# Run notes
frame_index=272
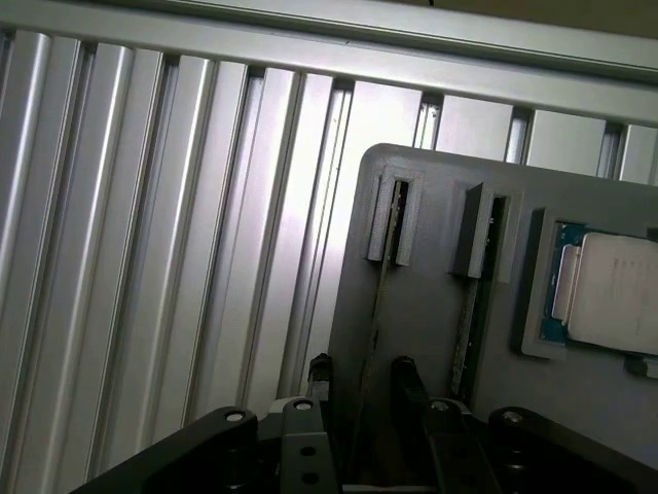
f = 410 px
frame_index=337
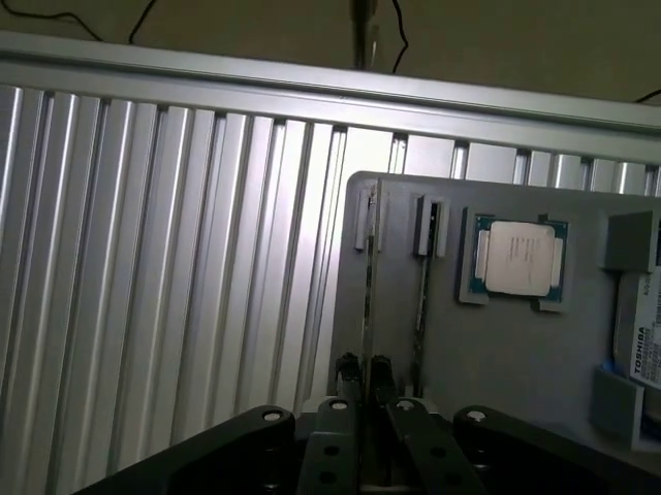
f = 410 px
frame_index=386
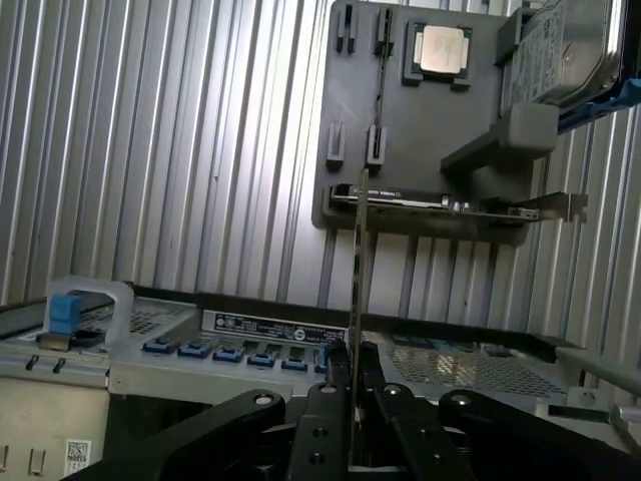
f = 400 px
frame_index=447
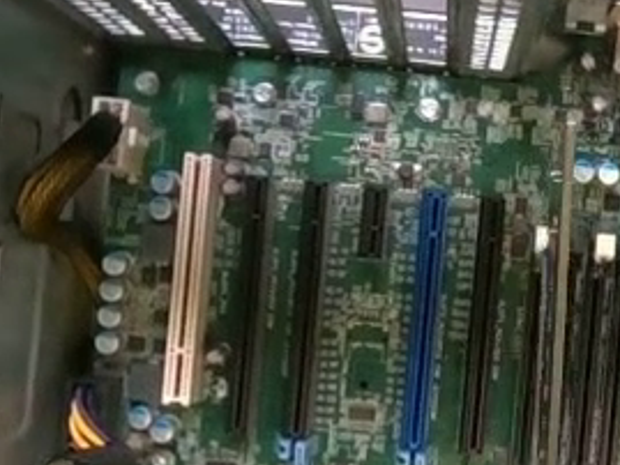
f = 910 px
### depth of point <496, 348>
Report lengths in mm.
313 mm.

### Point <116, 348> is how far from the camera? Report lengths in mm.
330 mm.

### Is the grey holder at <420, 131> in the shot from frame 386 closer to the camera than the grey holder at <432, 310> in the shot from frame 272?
No.

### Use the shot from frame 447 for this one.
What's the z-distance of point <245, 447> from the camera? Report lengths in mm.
324 mm.

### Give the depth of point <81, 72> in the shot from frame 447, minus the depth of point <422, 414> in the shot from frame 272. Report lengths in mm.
224 mm.

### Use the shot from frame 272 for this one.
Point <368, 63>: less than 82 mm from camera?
No.

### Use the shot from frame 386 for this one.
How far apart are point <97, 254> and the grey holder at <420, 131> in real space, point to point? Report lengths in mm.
323 mm.

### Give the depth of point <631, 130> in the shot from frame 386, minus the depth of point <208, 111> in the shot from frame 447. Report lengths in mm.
52 mm.

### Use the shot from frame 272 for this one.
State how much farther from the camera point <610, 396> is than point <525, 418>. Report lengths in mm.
64 mm.

